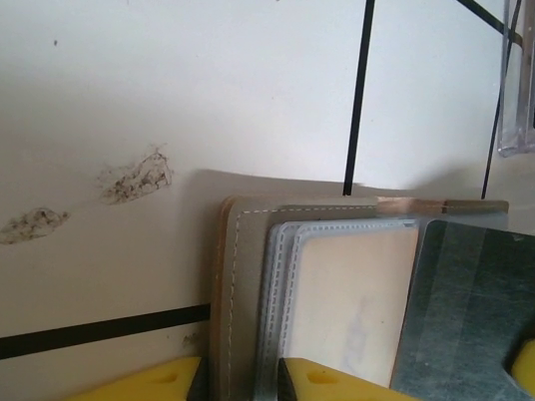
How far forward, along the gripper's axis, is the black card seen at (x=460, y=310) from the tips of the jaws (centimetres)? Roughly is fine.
About 4 cm.

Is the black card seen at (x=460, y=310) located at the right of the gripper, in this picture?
Yes

